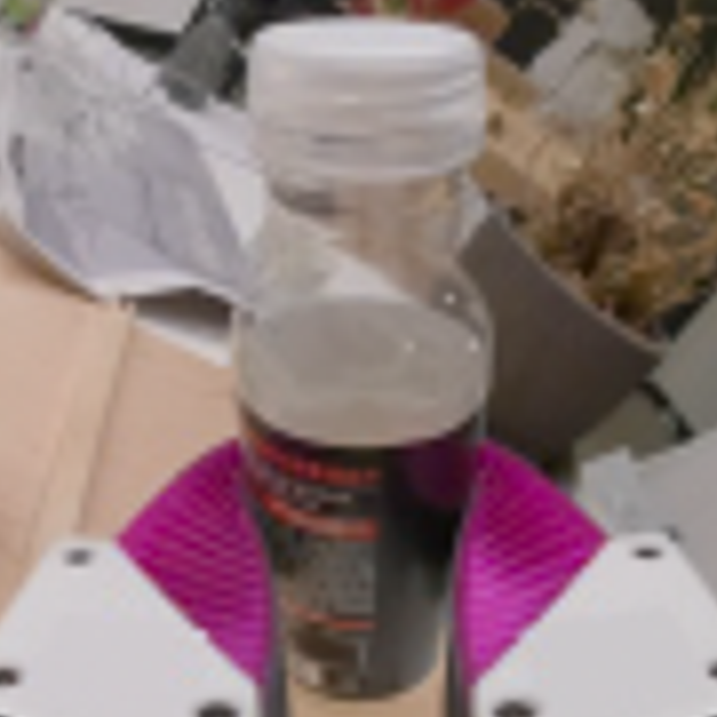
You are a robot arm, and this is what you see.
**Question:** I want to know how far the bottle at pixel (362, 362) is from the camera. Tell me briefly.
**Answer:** Relative to the camera, the bottle at pixel (362, 362) sits at a depth of 10.0 centimetres.

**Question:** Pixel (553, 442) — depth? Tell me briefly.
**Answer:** From the viewpoint of this photo, pixel (553, 442) is 63.2 centimetres away.

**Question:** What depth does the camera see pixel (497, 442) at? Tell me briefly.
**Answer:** From the lens, pixel (497, 442) is about 62.7 centimetres away.

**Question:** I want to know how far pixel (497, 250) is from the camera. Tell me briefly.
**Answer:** Pixel (497, 250) has a depth from the camera of 58.9 centimetres.

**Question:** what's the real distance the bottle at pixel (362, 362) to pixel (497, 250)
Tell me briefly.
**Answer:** Pixel (497, 250) lies at a distance from the bottle at pixel (362, 362) of about 51.1 centimetres.

